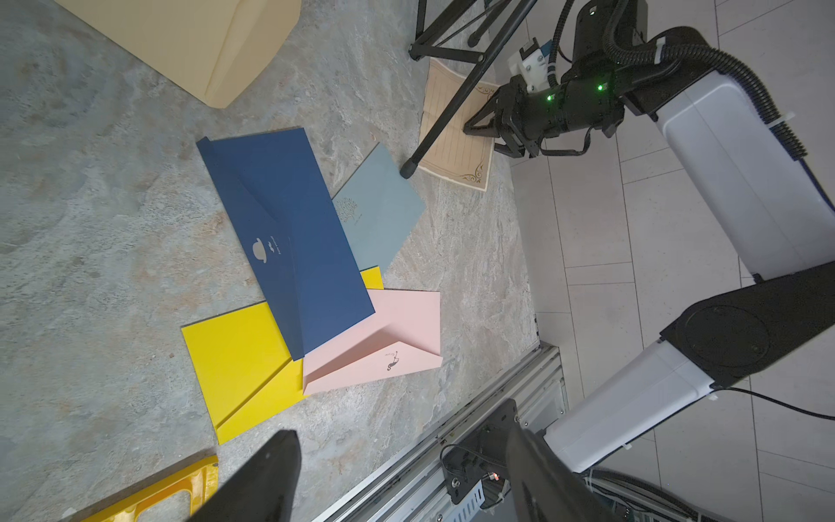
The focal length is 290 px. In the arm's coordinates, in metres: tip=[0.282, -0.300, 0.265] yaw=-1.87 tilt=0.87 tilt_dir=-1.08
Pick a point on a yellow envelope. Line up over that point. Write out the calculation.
Yellow envelope: pixel (248, 370)
Where the gripper would land: (243, 352)
Offset right in the image: about 0.005 m
Offset up in the image: about -0.017 m
Image right, in the arm's axes = (cos(yaw), sin(yaw)) = (cos(-1.87), sin(-1.87)) = (-0.295, -0.956)
Image up, in the arm's axes = (-sin(yaw), cos(yaw)) = (0.956, -0.295)
Move = offset right * image right + offset up * image up = 0.005 * (-0.295, -0.956) + (-0.017) * (0.956, -0.295) = (-0.018, 0.000) m
Target = tip + move = (0.282, -0.300) + (-0.018, 0.000) = (0.264, -0.300) m
Distance to move = sqrt((-0.018)^2 + 0.000^2) = 0.018 m
Already lined up (within 0.02 m)? 0.018 < 0.02, so yes
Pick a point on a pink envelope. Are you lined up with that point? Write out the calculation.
Pink envelope: pixel (389, 345)
Where the gripper would land: (243, 352)
Offset right in the image: about 0.157 m
Offset up in the image: about -0.003 m
Image right, in the arm's axes = (cos(yaw), sin(yaw)) = (cos(-1.87), sin(-1.87)) = (-0.295, -0.956)
Image up, in the arm's axes = (-sin(yaw), cos(yaw)) = (0.956, -0.295)
Move = offset right * image right + offset up * image up = 0.157 * (-0.295, -0.956) + (-0.003) * (0.956, -0.295) = (-0.049, -0.149) m
Target = tip + move = (0.282, -0.300) + (-0.049, -0.149) = (0.233, -0.449) m
Distance to move = sqrt((-0.049)^2 + (-0.149)^2) = 0.157 m
Lined up (within 0.02 m)? 0.157 >= 0.02, so no
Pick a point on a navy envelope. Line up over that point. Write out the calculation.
Navy envelope: pixel (265, 175)
Where the gripper would land: (243, 352)
Offset right in the image: about 0.011 m
Offset up in the image: about 0.172 m
Image right, in the arm's axes = (cos(yaw), sin(yaw)) = (cos(-1.87), sin(-1.87)) = (-0.295, -0.956)
Image up, in the arm's axes = (-sin(yaw), cos(yaw)) = (0.956, -0.295)
Move = offset right * image right + offset up * image up = 0.011 * (-0.295, -0.956) + 0.172 * (0.956, -0.295) = (0.161, -0.061) m
Target = tip + move = (0.282, -0.300) + (0.161, -0.061) = (0.443, -0.361) m
Distance to move = sqrt(0.161^2 + (-0.061)^2) = 0.172 m
Already lined up (within 0.02 m)? 0.172 >= 0.02, so no
